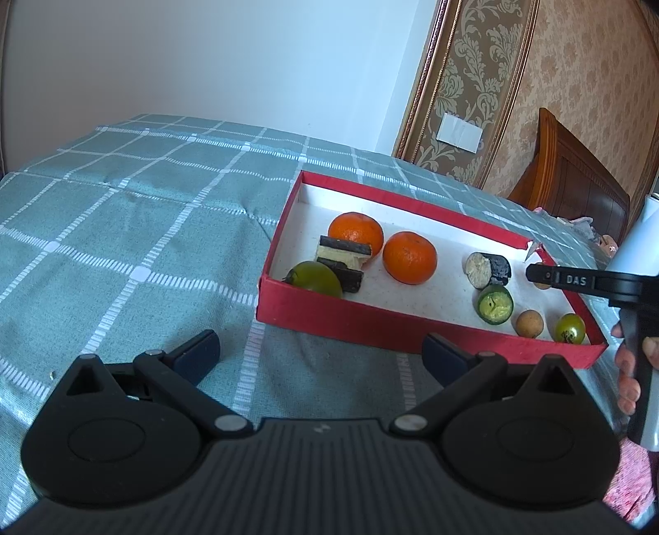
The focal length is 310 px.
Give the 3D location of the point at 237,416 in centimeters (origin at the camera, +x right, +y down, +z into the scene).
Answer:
(-2.0, 3.7, 6.4)

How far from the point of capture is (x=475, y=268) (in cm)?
26.4

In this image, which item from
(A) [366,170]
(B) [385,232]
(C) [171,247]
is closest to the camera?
(C) [171,247]

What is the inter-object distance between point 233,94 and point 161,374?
0.80 metres

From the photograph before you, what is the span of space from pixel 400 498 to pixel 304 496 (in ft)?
0.05

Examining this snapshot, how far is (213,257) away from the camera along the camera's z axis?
213 mm

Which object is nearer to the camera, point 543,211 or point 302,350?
point 302,350

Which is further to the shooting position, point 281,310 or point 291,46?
point 291,46

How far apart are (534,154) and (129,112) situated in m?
1.46

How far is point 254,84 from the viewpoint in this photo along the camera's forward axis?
0.70 metres

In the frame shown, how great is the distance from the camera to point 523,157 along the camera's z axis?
1002 mm

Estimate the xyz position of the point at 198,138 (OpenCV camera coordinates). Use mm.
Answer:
(-194, -195, 434)

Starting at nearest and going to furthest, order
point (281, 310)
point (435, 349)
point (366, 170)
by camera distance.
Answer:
point (435, 349) < point (281, 310) < point (366, 170)

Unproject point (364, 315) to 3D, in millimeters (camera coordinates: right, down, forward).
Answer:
(23, 29, 162)

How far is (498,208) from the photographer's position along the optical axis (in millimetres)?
550

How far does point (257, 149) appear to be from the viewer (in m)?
0.45

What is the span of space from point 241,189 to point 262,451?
299 mm

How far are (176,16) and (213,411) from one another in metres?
0.87

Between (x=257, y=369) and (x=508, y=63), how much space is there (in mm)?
1100

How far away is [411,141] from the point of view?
2.621 ft

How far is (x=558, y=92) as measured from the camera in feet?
2.80

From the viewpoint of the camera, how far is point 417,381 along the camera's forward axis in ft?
0.54

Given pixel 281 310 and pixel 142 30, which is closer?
pixel 281 310
